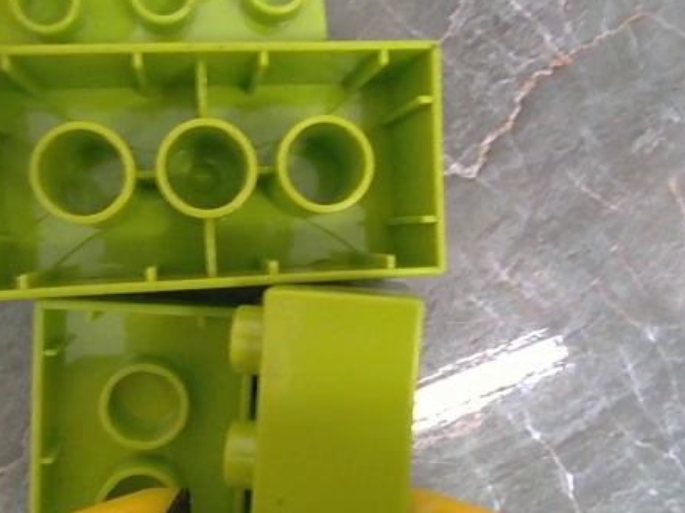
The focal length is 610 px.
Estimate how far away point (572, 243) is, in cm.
11.0
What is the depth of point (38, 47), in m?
0.08
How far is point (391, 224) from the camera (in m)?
0.10
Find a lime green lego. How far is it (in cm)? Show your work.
Location: (337, 446)
Edges: (225, 471), (408, 481)
Size in pixels = sqrt((408 - 225)**2 + (481 - 471)**2) = 183 px
Actual size ~ 2.3 cm
Depth = focal length * actual size / size in pixels = 610 * 2.3 / 183 = 7.7 cm
